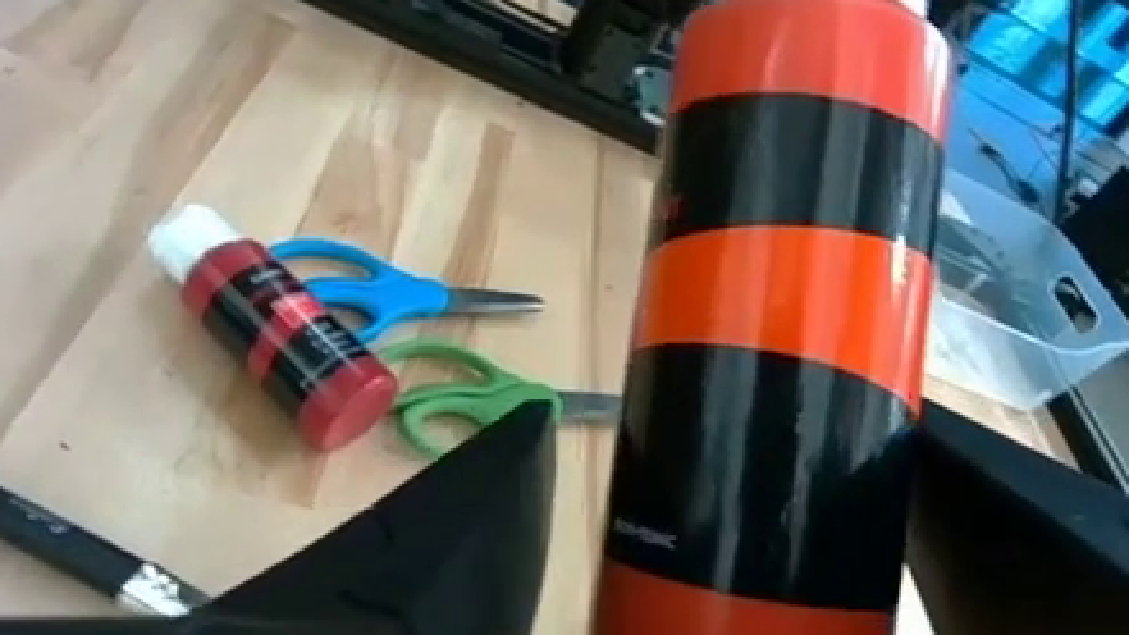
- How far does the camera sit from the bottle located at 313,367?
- ~27.1 centimetres
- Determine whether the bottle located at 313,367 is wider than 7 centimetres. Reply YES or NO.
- NO
